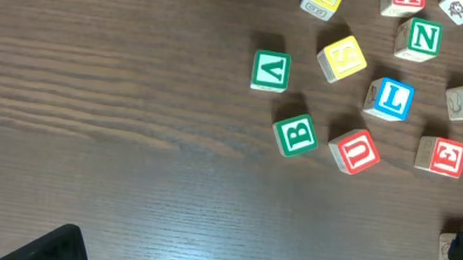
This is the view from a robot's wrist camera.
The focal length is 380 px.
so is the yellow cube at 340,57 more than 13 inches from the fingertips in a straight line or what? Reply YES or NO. NO
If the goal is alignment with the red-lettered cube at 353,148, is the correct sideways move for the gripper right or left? right
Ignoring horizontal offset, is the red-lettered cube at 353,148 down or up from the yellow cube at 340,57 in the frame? down
